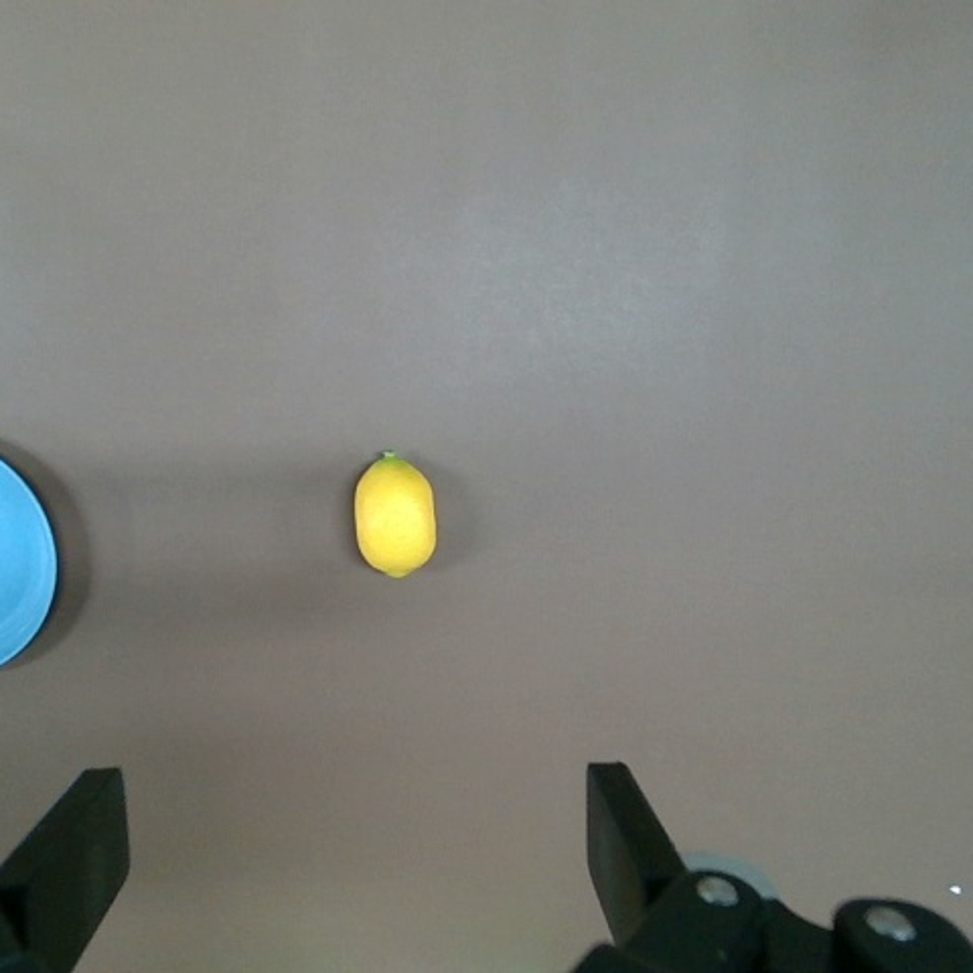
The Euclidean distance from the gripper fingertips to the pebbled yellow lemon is 40 centimeters.
